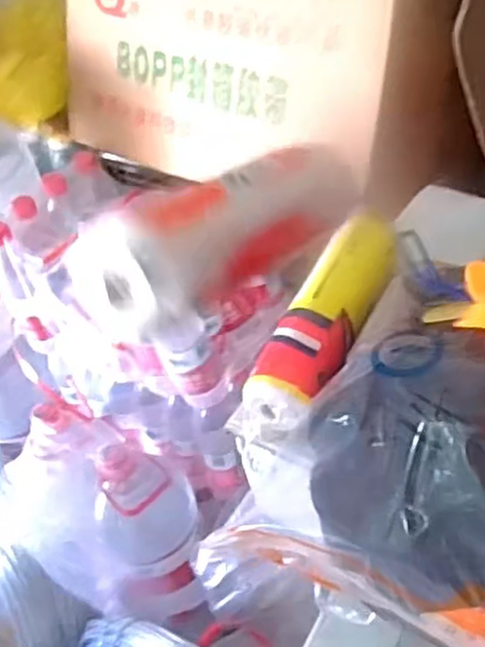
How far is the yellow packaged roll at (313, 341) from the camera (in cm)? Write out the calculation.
Opposite edges: (382, 219), (251, 438)
Actual size ≈ 23.0 cm
Apparent size = sqrt((382 - 251)^2 + (438 - 219)^2) = 255 px
Focal length ≈ 720 px
Depth = focal length * actual size / apparent size = 720 * 23.0 / 255 = 64.9 cm
